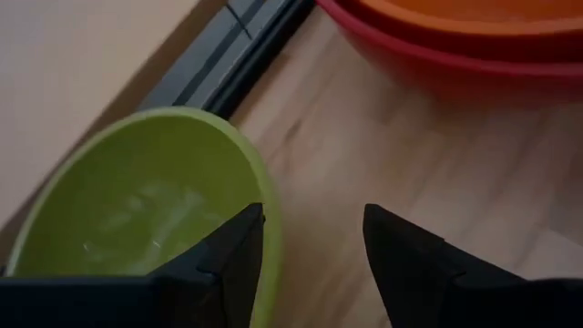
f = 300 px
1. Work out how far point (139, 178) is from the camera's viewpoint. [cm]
25.1cm
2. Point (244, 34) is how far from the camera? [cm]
33.4cm
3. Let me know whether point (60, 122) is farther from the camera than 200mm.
yes
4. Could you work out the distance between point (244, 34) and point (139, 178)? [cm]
19.6cm
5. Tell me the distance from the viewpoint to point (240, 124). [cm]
29.2cm
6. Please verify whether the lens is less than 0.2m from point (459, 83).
yes
